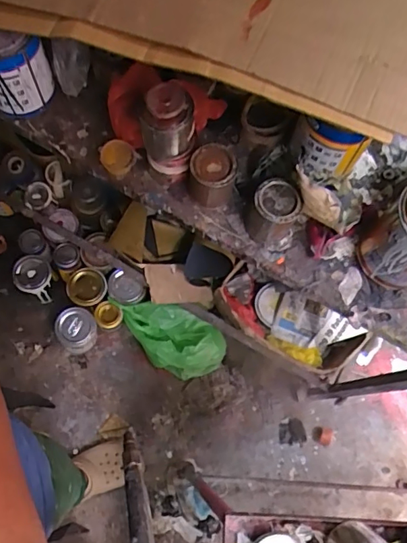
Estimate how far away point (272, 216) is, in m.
0.668
